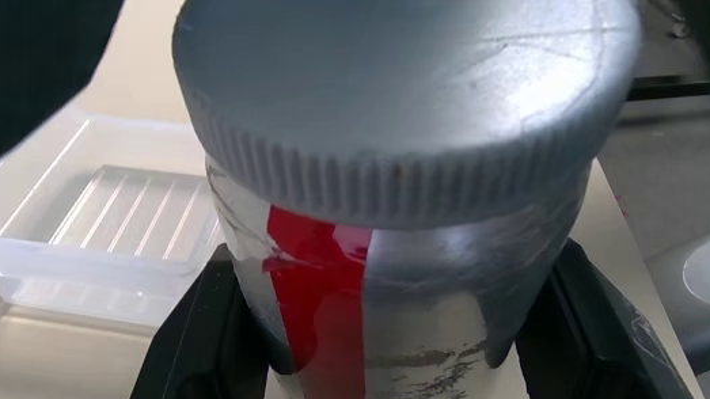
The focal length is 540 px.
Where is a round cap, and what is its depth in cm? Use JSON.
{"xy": [390, 68], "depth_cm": 5.9}
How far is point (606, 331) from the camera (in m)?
0.080
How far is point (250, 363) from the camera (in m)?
0.091
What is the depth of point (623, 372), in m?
0.075
